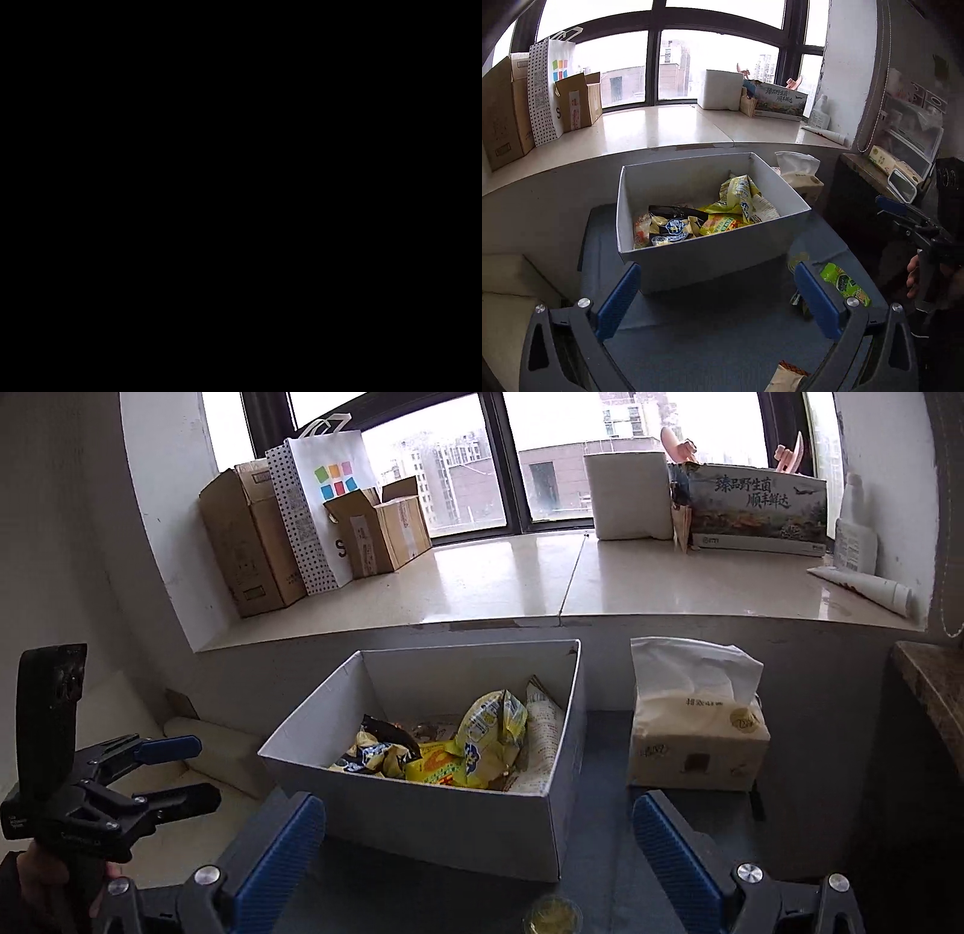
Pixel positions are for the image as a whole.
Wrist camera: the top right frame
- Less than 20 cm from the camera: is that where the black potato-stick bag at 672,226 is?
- no
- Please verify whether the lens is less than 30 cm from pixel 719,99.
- no
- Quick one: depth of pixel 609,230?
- approx. 34.5 cm
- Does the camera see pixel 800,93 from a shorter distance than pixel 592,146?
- no
